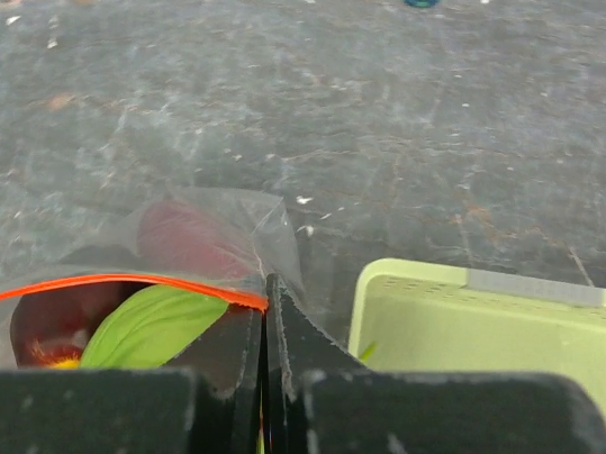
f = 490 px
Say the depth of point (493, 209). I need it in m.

approximately 0.391 m

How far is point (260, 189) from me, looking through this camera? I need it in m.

approximately 0.394 m

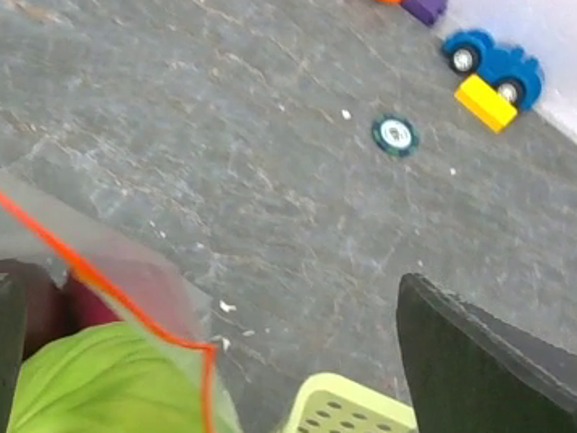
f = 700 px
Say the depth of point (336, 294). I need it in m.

approximately 0.490 m

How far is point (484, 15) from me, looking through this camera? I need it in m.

approximately 0.660 m

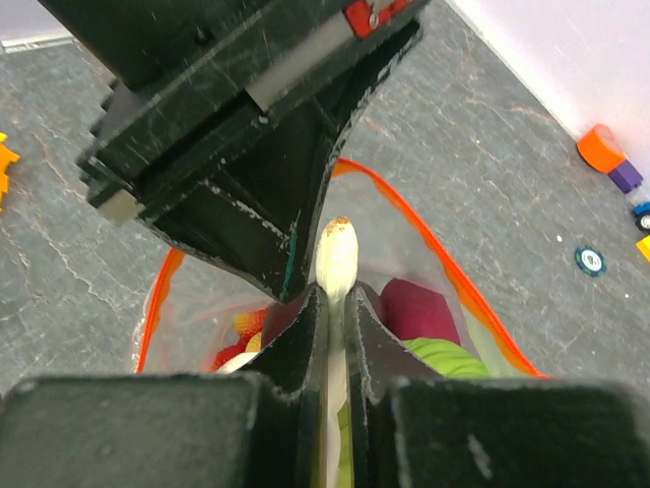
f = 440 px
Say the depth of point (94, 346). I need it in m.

approximately 0.357 m

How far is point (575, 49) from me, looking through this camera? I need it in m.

approximately 0.587 m

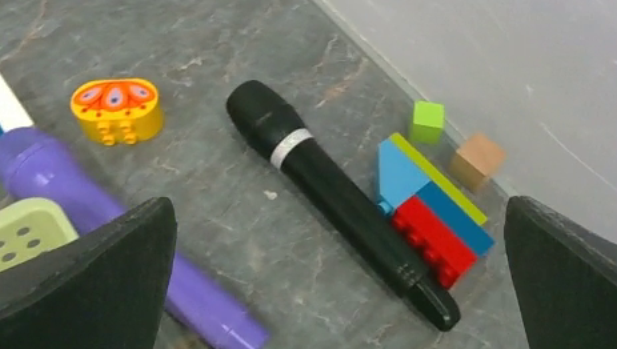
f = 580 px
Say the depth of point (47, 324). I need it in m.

approximately 0.089 m

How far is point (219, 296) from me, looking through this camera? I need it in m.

approximately 0.376 m

